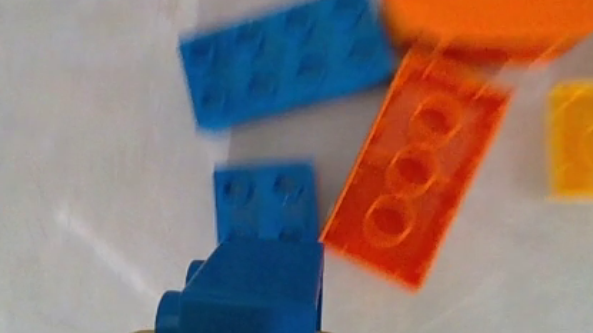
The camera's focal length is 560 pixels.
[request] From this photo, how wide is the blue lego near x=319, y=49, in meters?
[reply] 0.032
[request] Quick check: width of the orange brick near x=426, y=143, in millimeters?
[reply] 31
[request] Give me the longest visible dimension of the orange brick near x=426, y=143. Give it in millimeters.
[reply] 64
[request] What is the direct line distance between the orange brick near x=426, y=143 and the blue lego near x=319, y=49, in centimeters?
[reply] 4.3
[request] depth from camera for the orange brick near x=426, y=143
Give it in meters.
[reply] 0.163
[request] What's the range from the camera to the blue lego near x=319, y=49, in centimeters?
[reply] 17.5
